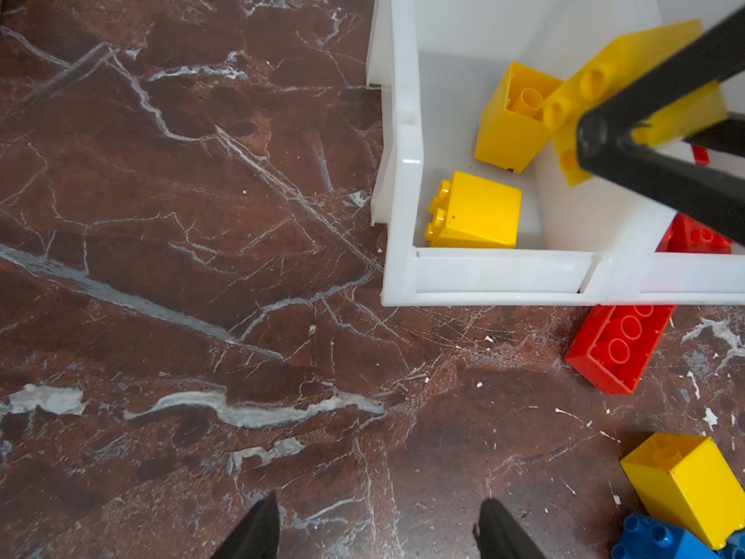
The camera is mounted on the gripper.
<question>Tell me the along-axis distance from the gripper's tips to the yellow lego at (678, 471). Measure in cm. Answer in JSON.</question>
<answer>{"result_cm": 6.2}</answer>
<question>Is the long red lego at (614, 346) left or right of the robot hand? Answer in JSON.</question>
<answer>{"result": "right"}</answer>
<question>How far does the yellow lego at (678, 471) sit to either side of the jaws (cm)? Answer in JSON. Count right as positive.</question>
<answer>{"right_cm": 14.9}</answer>
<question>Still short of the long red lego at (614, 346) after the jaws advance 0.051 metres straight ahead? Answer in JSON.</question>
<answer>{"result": true}</answer>
